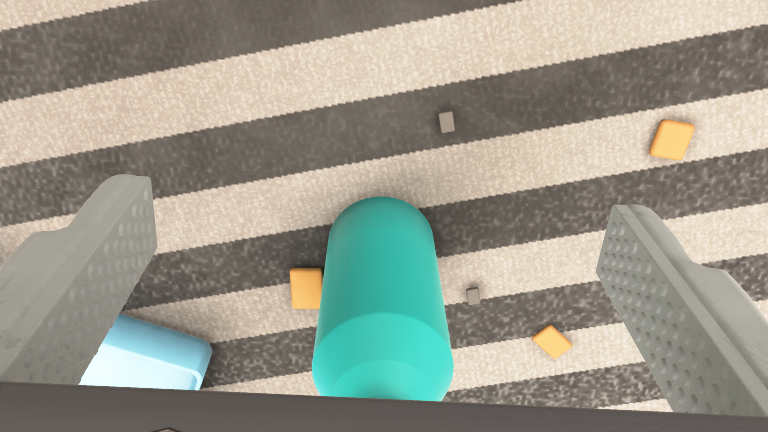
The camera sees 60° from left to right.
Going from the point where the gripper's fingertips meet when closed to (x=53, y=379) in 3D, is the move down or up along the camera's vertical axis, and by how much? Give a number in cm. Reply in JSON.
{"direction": "down", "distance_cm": 2.5}

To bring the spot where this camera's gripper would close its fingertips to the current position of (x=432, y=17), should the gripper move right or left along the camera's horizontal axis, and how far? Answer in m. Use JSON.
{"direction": "right", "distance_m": 0.026}

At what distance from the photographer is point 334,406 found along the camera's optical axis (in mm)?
75

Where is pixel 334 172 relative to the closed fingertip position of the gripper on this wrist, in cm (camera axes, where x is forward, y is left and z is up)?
(22.7, 2.9, 2.8)

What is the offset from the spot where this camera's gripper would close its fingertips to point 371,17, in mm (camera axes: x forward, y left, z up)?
(187, 6, 108)

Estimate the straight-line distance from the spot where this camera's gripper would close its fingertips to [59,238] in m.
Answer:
0.07

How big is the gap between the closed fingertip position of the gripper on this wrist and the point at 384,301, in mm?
141

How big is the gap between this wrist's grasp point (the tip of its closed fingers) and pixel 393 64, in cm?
21.6

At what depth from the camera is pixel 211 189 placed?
39.5 cm

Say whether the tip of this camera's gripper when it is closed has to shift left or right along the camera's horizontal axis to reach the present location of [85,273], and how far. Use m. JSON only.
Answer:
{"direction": "left", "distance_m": 0.054}

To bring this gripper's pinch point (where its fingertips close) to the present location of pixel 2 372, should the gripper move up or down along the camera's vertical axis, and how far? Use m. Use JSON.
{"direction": "down", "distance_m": 0.020}

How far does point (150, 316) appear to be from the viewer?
1.432 feet

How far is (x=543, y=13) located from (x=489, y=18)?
2.9 centimetres

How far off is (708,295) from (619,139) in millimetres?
276

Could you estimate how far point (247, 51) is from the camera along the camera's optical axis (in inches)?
14.11

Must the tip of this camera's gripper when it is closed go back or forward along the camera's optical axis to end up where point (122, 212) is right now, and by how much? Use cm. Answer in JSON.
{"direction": "back", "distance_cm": 2.4}

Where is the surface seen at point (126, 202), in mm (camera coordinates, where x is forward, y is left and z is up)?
(144, 56, 3)

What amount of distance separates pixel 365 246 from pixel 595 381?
223mm

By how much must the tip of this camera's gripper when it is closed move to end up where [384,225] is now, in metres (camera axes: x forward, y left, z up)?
(0.201, -0.001, -0.003)

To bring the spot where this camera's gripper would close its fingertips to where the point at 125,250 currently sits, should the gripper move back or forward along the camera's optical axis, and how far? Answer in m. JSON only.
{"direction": "back", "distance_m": 0.024}
